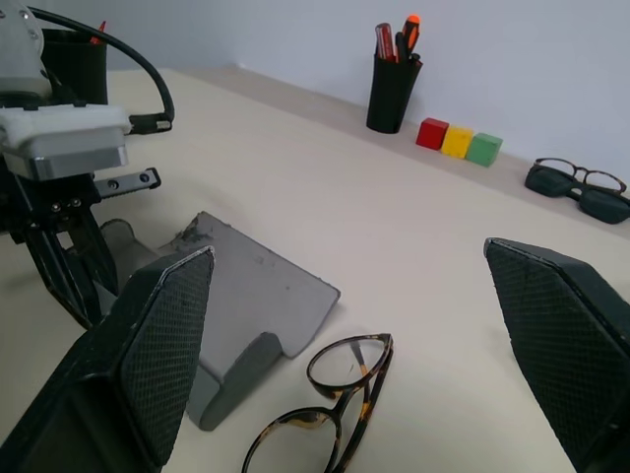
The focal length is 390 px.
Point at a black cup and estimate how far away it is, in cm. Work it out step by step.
Pixel: (386, 107)
Opposite edges: (388, 132), (398, 63)
Size in the image = sqrt((398 - 388)^2 + (132 - 63)^2) = 70 px
Physical size: about 11.5 cm
Distance = focal length * physical size / size in the image = 390 * 11.5 / 70 = 64.1 cm
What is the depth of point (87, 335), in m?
0.062
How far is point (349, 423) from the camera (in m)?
0.208
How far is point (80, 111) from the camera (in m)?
0.175
